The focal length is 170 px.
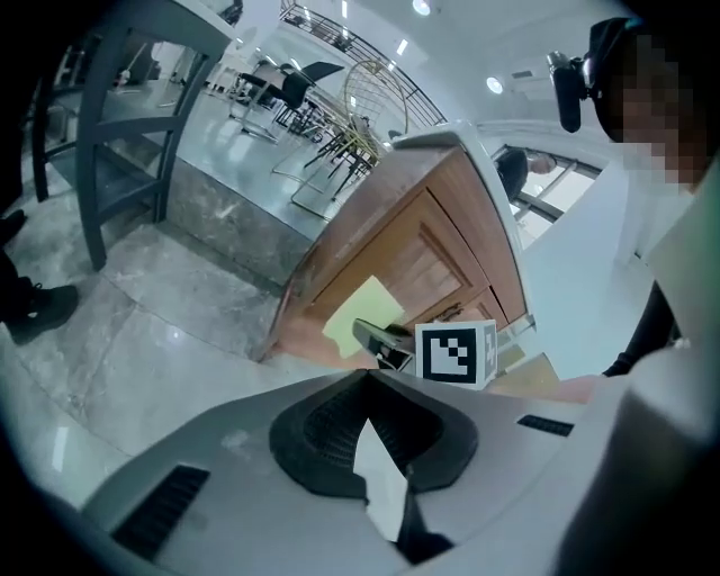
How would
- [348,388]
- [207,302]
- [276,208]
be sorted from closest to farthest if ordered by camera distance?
[348,388] → [207,302] → [276,208]

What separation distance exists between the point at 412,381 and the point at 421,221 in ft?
0.71

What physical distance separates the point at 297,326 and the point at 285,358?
146 millimetres

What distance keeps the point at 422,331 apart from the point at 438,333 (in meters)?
0.02

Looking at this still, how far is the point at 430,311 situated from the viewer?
373 millimetres

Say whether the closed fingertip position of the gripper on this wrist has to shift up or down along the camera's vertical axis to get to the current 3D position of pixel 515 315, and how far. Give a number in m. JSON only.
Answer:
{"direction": "down", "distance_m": 0.032}

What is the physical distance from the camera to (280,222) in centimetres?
57.2

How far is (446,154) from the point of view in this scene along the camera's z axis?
168 mm

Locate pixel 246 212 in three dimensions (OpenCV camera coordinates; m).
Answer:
(-0.432, -0.285, 0.529)

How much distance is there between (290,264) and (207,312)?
372mm

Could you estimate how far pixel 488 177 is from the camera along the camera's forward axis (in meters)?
0.18

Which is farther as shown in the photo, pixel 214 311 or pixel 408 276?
pixel 214 311

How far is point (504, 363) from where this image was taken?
1.75 m

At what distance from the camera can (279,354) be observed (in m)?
0.57

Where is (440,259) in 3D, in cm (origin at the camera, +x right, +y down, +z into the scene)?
(13.5, -5.1, 28.2)

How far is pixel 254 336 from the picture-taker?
0.55m

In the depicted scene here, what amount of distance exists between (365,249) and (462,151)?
192 millimetres

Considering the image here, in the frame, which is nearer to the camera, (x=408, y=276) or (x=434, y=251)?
(x=434, y=251)

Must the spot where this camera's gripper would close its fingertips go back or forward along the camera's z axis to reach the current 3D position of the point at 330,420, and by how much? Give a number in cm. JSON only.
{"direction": "back", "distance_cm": 4.1}

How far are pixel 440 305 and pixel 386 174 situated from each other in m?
0.31

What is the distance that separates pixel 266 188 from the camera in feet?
2.10

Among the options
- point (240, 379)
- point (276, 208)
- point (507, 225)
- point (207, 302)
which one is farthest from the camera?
point (276, 208)

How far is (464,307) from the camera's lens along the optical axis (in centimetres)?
37.5

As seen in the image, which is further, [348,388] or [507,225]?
[507,225]

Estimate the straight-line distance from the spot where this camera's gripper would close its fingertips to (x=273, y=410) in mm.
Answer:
71

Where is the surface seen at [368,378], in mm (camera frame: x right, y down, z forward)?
(3, 56, 99)

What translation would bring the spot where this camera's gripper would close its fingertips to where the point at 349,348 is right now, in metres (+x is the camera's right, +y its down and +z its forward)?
(-0.032, 0.049, 0.172)
